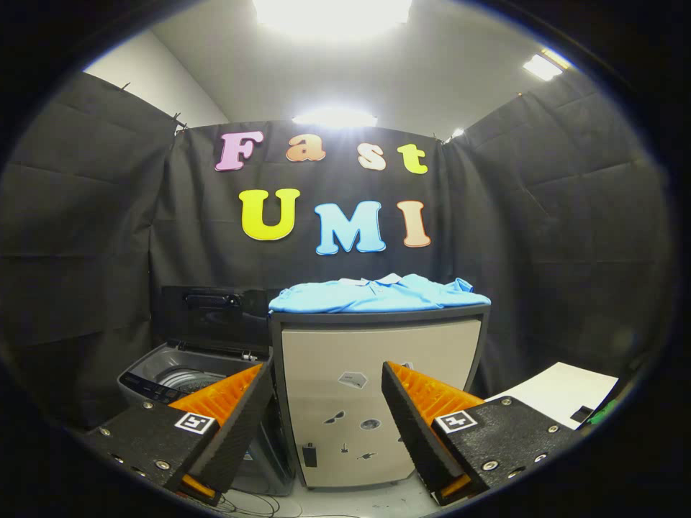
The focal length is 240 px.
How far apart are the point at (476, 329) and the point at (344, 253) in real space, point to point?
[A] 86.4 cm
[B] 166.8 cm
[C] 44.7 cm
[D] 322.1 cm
A
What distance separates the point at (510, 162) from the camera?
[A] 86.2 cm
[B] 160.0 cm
A
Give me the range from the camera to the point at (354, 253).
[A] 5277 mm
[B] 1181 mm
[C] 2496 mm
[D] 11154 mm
B
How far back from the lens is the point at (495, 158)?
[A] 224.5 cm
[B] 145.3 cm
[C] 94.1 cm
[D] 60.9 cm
C
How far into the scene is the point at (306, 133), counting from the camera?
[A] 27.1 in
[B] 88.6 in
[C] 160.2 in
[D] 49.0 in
D
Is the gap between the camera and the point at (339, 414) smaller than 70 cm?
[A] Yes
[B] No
A
